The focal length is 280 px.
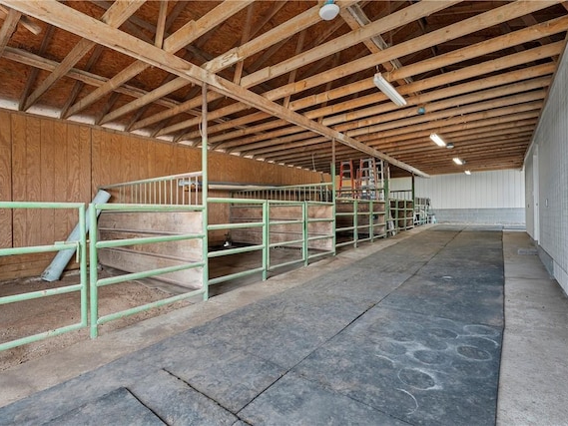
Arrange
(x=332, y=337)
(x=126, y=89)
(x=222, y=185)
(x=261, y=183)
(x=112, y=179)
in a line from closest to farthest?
(x=332, y=337) < (x=126, y=89) < (x=112, y=179) < (x=222, y=185) < (x=261, y=183)

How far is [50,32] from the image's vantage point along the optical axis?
10.5 ft

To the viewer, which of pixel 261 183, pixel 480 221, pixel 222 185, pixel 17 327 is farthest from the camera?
pixel 480 221

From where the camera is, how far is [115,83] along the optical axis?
365 cm

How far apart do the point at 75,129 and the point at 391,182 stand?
1635cm

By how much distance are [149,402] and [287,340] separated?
956 millimetres

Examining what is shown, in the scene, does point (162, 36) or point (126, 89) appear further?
point (126, 89)

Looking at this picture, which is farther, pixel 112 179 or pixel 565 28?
pixel 112 179

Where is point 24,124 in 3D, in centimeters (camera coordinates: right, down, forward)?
(-425, -145, 438)

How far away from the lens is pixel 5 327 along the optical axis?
2437mm

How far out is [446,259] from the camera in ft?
16.5

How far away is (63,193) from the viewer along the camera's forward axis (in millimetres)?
4796

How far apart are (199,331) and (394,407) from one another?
1425mm

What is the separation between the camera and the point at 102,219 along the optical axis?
501cm

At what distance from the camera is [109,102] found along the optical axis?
15.8 feet

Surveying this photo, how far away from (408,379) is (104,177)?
586cm

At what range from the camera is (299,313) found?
2.54m

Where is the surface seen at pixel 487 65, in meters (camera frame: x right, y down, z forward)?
(2.51, -1.83, 3.62)

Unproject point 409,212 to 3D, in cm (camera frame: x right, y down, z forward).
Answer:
(514, -4, 1186)

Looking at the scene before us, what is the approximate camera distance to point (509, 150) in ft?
29.4

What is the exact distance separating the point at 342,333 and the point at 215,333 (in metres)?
0.96

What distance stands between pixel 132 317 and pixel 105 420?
157 centimetres

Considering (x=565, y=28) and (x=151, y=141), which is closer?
(x=565, y=28)
